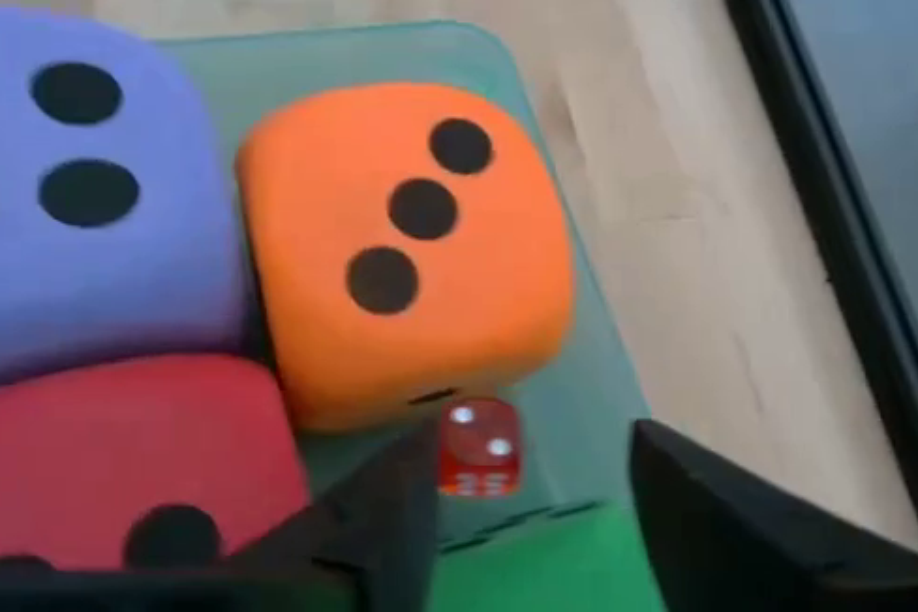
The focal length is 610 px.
[request] Is the arm lined up on the purple die, give or take 4 cm? (yes/no)
[reply] No
[request] Distance of the purple die from the lens? In centimeters, please.
[reply] Approx. 11.4 cm
